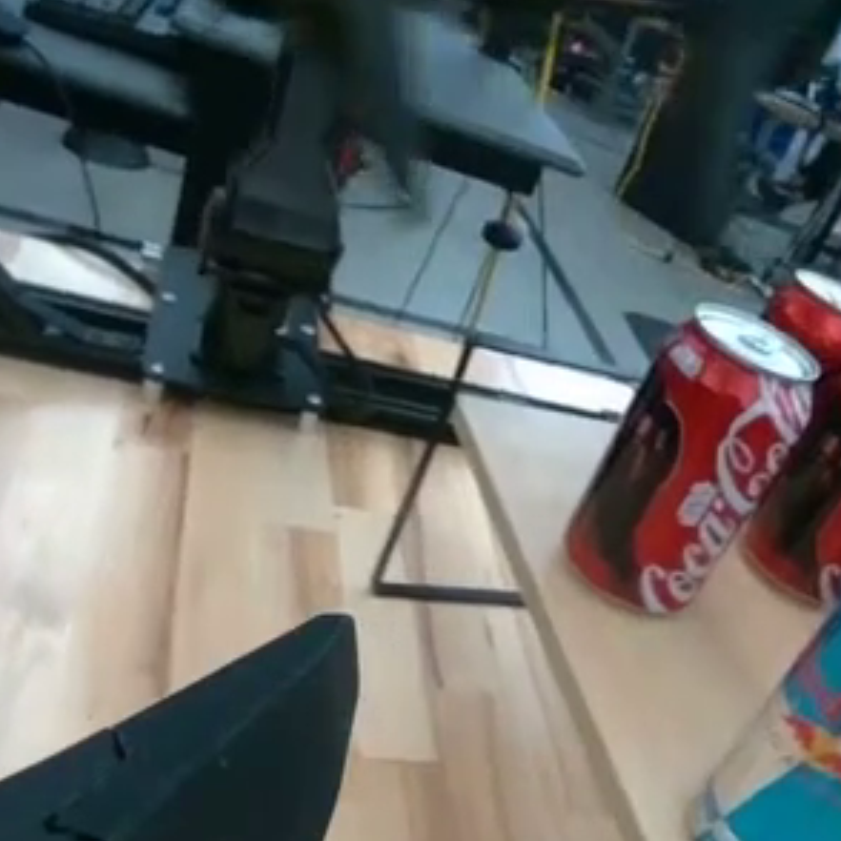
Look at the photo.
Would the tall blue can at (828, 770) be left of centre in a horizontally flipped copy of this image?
yes
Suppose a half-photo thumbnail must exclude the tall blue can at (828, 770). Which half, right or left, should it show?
left
